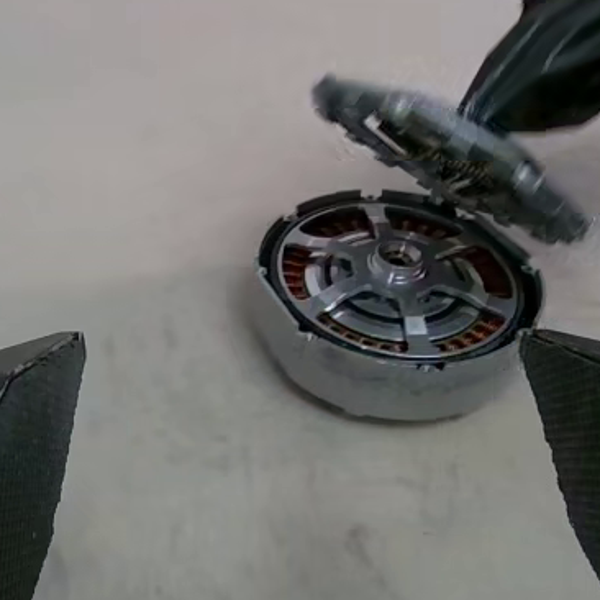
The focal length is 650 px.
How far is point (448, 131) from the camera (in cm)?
15.6
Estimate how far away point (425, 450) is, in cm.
16.8
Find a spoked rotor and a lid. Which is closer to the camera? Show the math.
Spoked rotor: at (405, 261), depth ≈ 19.0 cm
Lid: at (448, 158), depth ≈ 16.4 cm
Depths: 16.4 < 19.0
Closer: lid
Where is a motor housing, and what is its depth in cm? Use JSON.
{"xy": [374, 386], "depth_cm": 16.5}
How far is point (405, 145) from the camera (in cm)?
16.9
